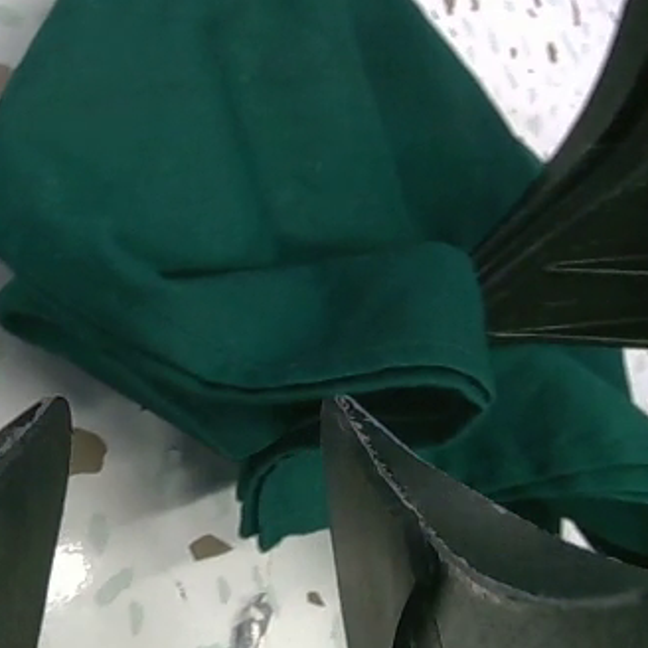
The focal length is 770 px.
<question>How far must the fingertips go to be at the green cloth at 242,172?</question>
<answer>81 millimeters</answer>
